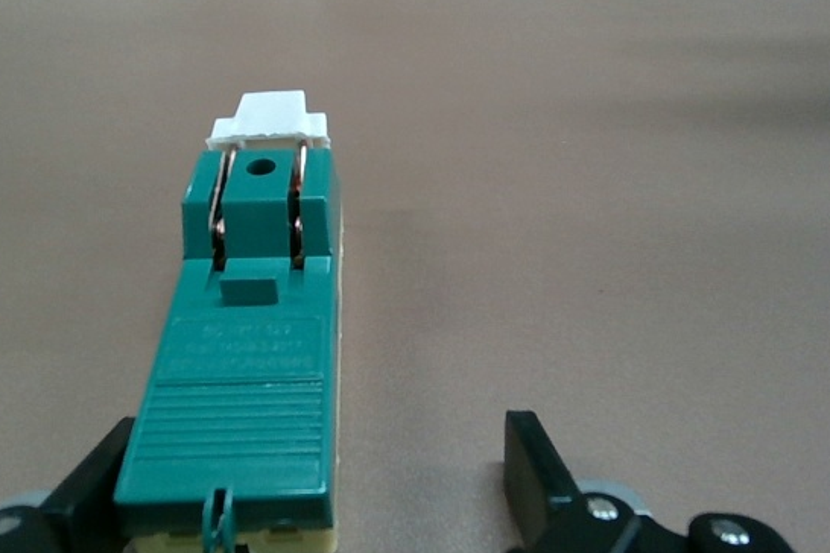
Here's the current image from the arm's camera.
[request] From fingertips to the load switch at x=242, y=359, what's the distance? Reply in plain English.
[reply] The distance separating the load switch at x=242, y=359 from the fingertips is 4.2 cm.
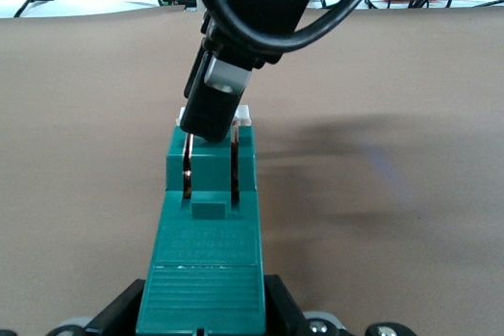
[request] From fingertips to the dark-green block at x=205, y=254, what's the distance? Reply in plain English.
[reply] The distance separating the dark-green block at x=205, y=254 from the fingertips is 3.3 cm.
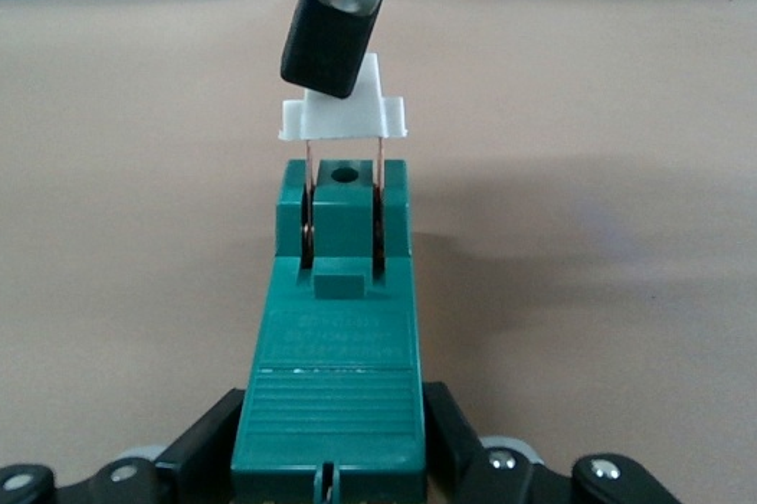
[request] From fingertips to the dark-green load switch at x=328, y=339, what's the distance? Reply in plain English.
[reply] The distance separating the dark-green load switch at x=328, y=339 from the fingertips is 3.3 cm.
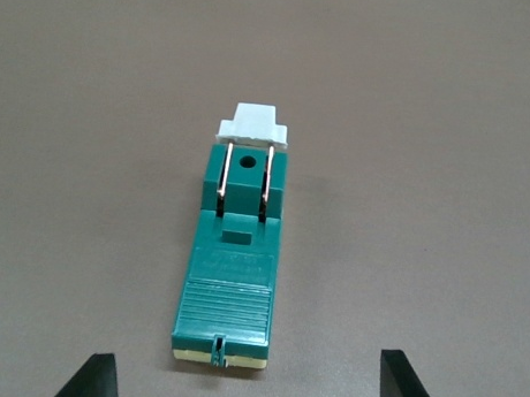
[request] From fingertips to the load switch, what's the distance? Reply in plain English.
[reply] The distance separating the load switch from the fingertips is 6.6 cm.
